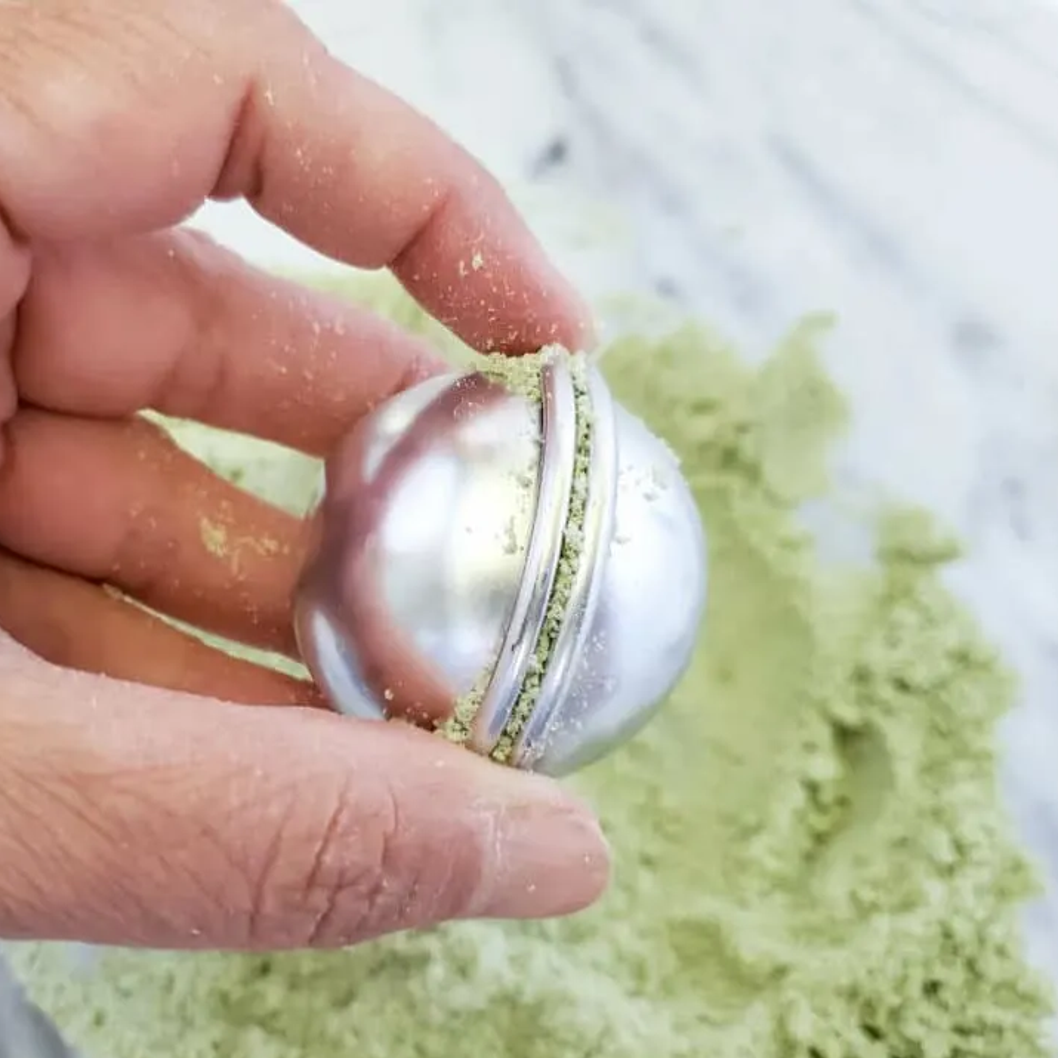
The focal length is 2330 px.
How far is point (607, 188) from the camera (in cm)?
35.2
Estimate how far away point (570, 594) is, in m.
0.24
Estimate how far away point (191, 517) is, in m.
0.30
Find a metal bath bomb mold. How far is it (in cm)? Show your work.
Position in the image: (503, 567)
Endpoints: (312, 524), (703, 607)
Apparent span = sqrt((703 - 312)**2 + (607 - 524)**2) = 400 px
True span ~ 4.2 cm
Distance = focal length * true span / apparent span = 2330 * 4.2 / 400 = 24.5 cm
